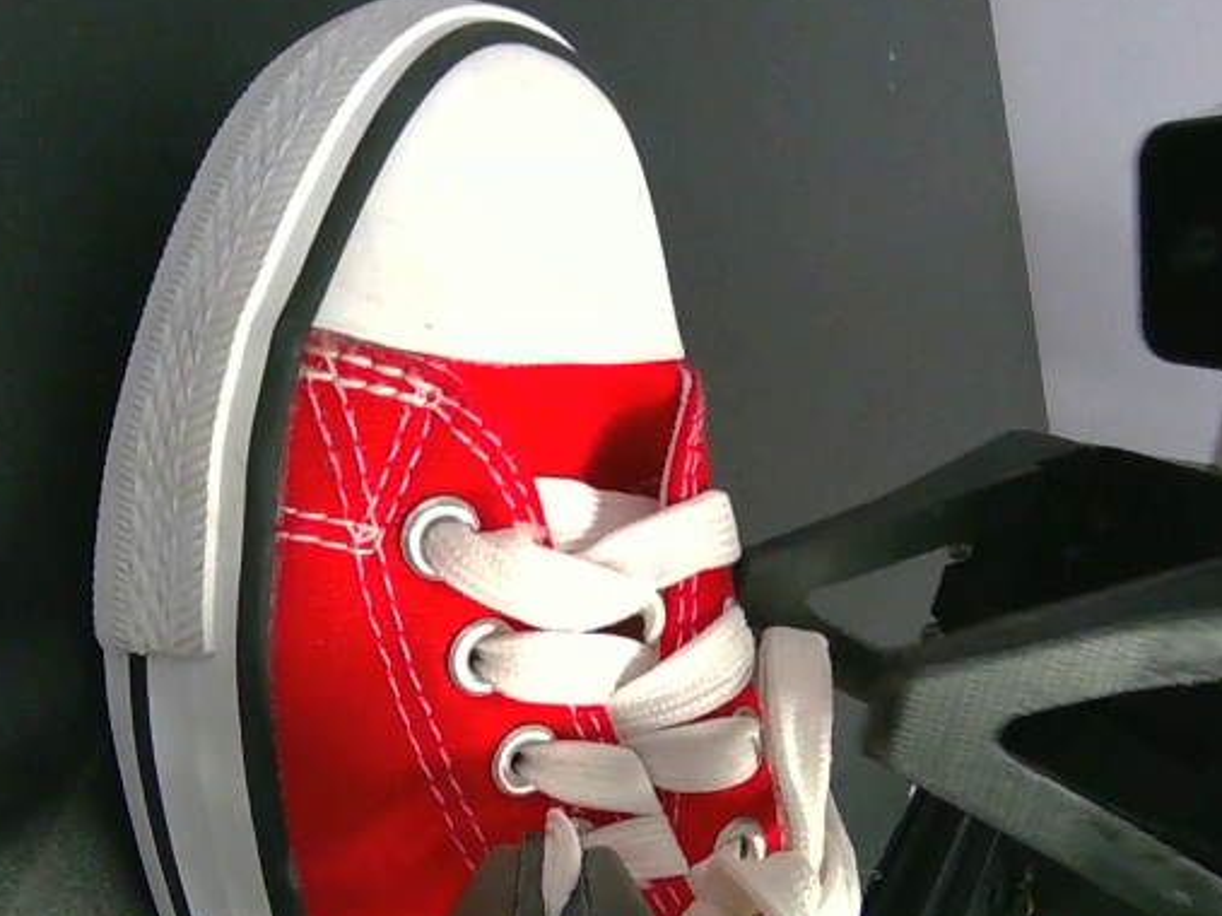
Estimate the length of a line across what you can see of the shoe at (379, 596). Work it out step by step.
Real size ≈ 8.4 cm
Endpoints: (100, 634), (738, 549)
Apparent size = √((738 − 100)² + (634 − 549)²) = 644 px
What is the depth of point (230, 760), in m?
0.101
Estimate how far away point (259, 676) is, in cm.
10.0
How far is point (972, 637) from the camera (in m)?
0.126
